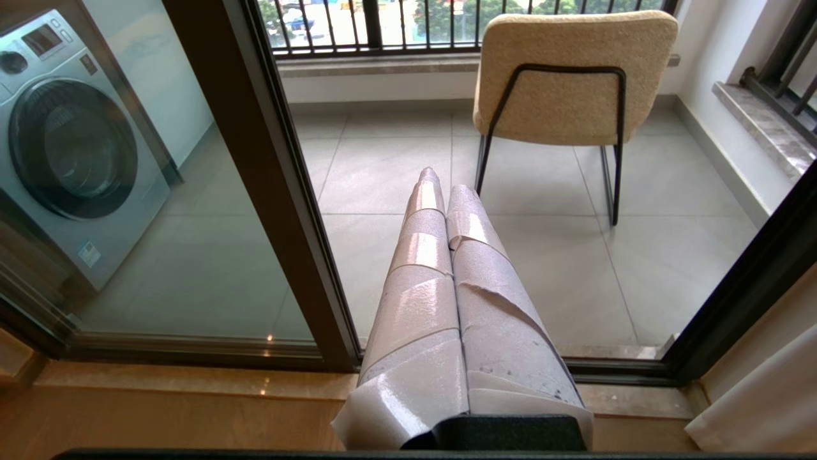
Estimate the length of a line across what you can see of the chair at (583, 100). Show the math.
Actual size ≈ 56.3 cm
Edge pixels: (478, 67), (645, 120)
Apparent size = √((645 - 478)² + (120 - 67)²) = 175 px
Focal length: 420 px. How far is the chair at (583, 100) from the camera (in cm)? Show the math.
Distance from the camera = focal length × actual size / apparent size = 420 × 56.3 / 175 = 135.1 cm
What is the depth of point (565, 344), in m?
1.310
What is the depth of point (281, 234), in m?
0.826
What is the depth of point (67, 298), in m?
1.158
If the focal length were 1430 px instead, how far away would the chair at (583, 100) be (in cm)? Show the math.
Distance from the camera = focal length × actual size / apparent size = 1430 × 56.3 / 175 = 460.1 cm
